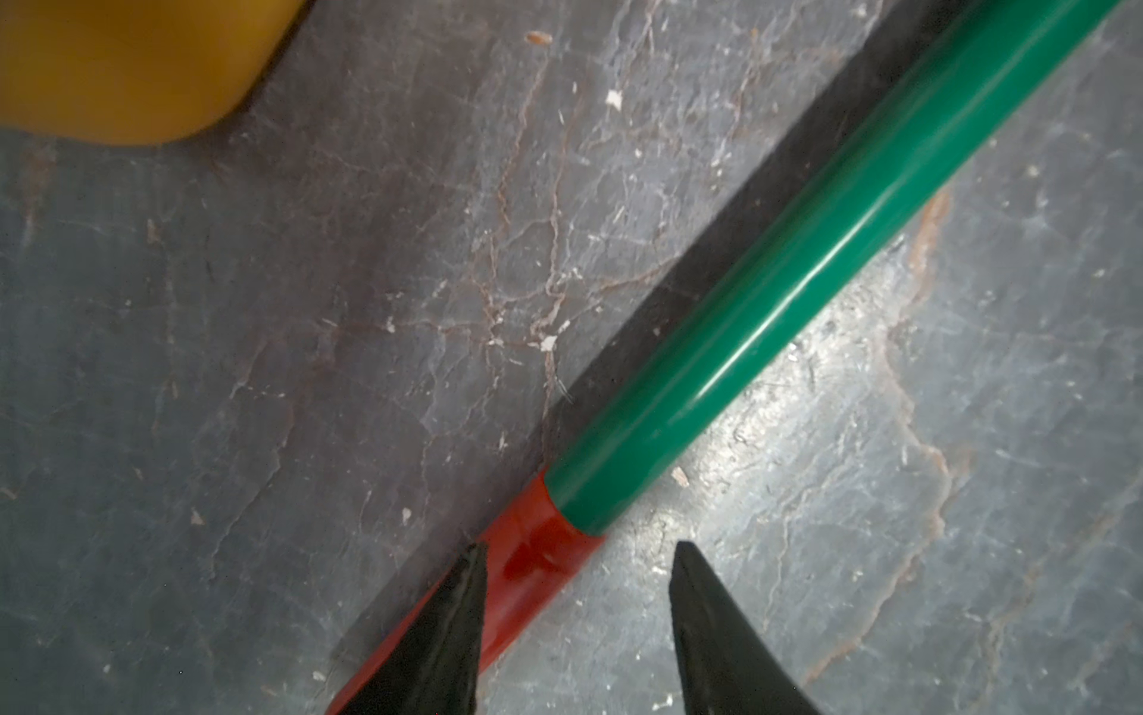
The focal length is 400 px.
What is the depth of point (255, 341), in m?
0.125
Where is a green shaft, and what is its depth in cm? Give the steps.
Location: (994, 55)
Edge pixels: (788, 208), (855, 273)
Size in pixels = sqrt((855 - 788)^2 + (273 - 208)^2) = 93 px
True size: about 2.1 cm
Distance from the camera = focal length * true size / size in pixels = 400 * 2.1 / 93 = 9.0 cm
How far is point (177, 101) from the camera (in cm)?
9.5
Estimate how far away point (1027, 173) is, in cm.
10.1
